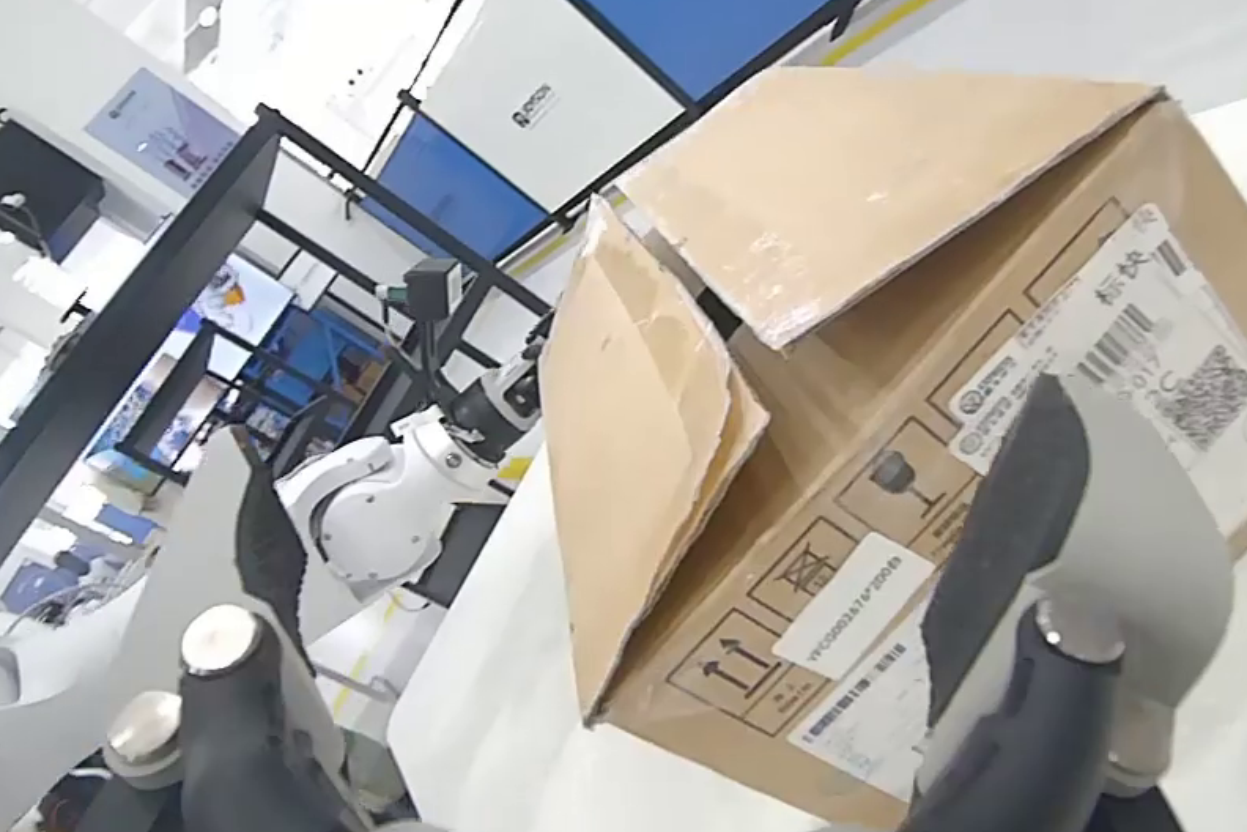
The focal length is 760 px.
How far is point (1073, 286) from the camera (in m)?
0.211
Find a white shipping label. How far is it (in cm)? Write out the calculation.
Location: (879, 579)
Edge pixels: (805, 666), (905, 547)
Size in the image = sqrt((905 - 805)**2 + (666 - 547)**2) = 155 px
Actual size ~ 5.2 cm
Depth = focal length * actual size / size in the image = 760 * 5.2 / 155 = 25.5 cm
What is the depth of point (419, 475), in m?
0.546
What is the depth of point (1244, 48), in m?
1.179
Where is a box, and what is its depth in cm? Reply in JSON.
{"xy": [913, 245], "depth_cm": 20.7}
